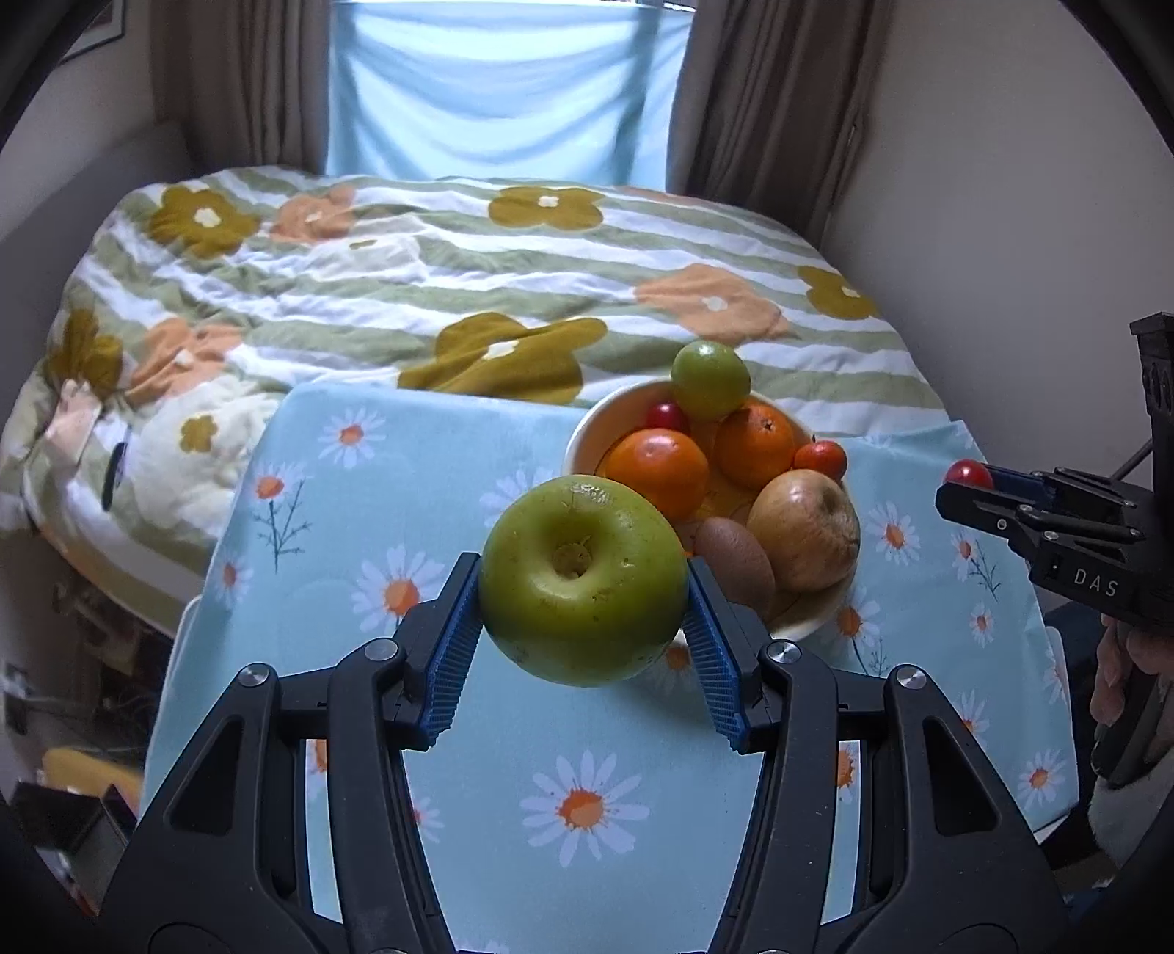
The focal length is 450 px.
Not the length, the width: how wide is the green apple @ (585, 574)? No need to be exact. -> Roughly 5 cm.
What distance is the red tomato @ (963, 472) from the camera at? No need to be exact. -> Roughly 16 cm.
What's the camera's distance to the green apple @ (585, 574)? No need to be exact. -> Roughly 10 cm.
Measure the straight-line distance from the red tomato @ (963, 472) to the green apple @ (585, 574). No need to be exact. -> Roughly 19 cm.
